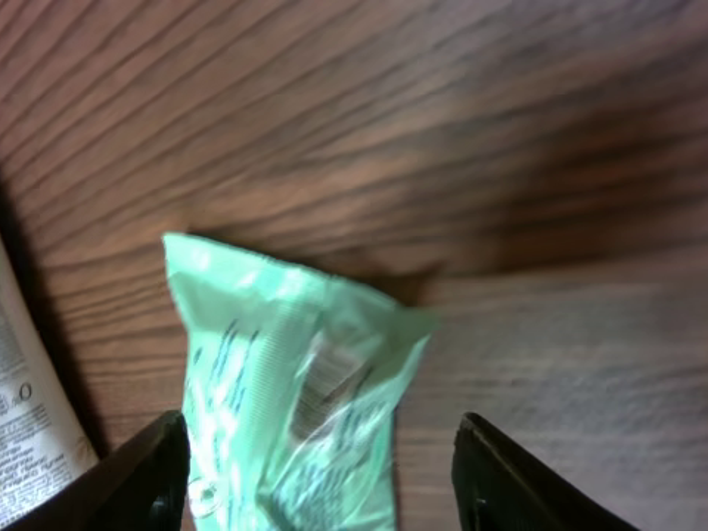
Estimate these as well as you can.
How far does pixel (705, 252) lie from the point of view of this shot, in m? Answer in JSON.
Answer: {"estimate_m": 0.108}
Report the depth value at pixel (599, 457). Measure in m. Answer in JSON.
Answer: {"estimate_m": 0.132}
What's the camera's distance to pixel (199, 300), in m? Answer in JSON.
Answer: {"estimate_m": 0.136}
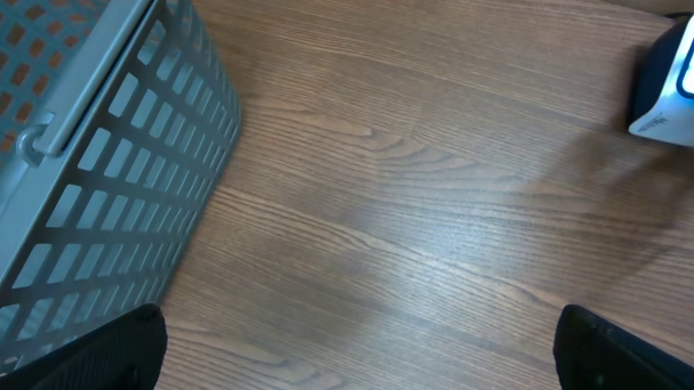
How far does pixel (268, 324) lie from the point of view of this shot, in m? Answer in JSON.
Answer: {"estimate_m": 0.424}
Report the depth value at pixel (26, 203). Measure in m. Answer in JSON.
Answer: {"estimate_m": 0.182}
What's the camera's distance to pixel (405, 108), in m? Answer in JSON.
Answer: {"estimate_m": 0.456}
